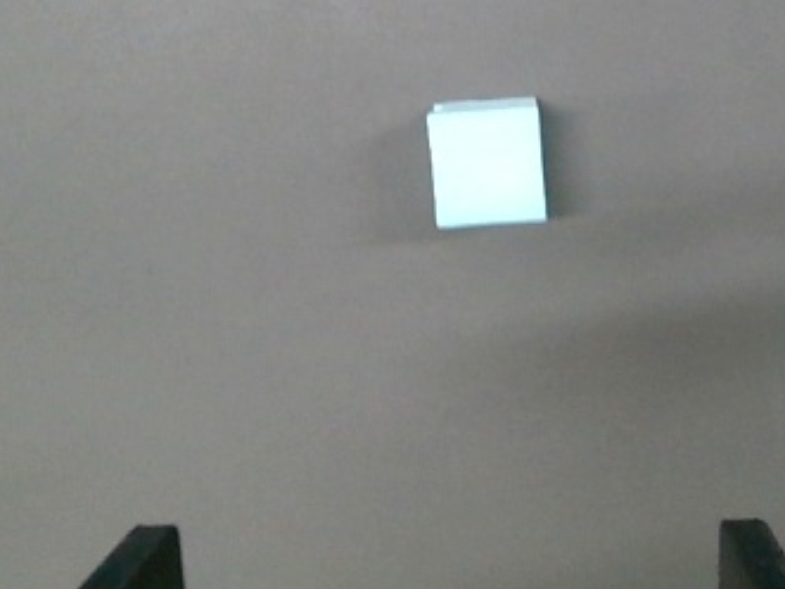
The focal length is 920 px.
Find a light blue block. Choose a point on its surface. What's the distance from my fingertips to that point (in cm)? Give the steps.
Where the fingertips would meet: pixel (454, 581), depth ≈ 16.4 cm
Light blue block: pixel (487, 141), depth ≈ 47.7 cm
Ahead = object depth - fingertip depth = 47.7 - 16.4 = 31.3 cm
Right of the fingertips ≈ -0.3 cm
Down from the fingertips ≈ -11.0 cm
Straight-line distance = √(ahead² + right² + down²) = √(31.3² + (-0.3)² + (-11.0)²) = 33.2 cm
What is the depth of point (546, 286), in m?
0.56
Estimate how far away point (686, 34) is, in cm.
52.4
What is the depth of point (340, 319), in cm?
55.7
